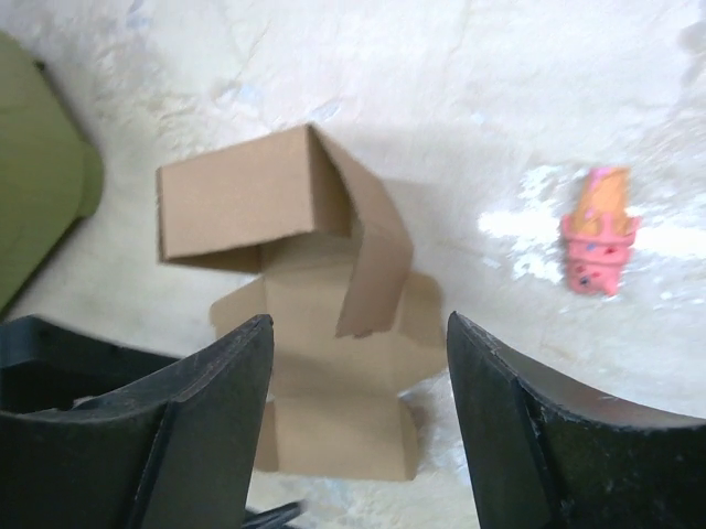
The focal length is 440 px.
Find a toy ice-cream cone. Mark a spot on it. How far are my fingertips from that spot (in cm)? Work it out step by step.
Where the fingertips would meet: at (357, 323), depth ≈ 14.9 cm
Toy ice-cream cone: at (599, 231), depth ≈ 23.4 cm
Ahead = object depth - fingertip depth = 23.4 - 14.9 = 8.5 cm
Right of the fingertips ≈ 13.1 cm
Down from the fingertips ≈ -3.9 cm
Total distance = √(ahead² + right² + down²) = √(8.5² + 13.1² + (-3.9)²) = 16.1 cm
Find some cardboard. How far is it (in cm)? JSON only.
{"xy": [280, 206], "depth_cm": 23.1}
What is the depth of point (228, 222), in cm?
24.4
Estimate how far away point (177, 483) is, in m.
0.073
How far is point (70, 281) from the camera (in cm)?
43.7
